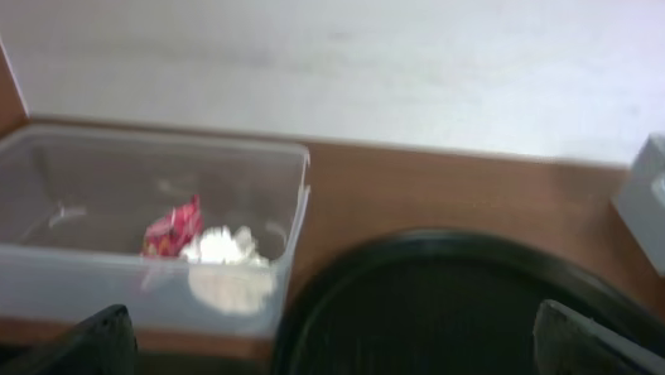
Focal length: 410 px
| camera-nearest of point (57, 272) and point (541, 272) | point (57, 272) |
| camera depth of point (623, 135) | 62.8 centimetres |
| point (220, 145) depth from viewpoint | 44.8 centimetres |
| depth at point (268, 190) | 47.0 centimetres |
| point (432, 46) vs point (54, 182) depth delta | 10.7 centimetres |
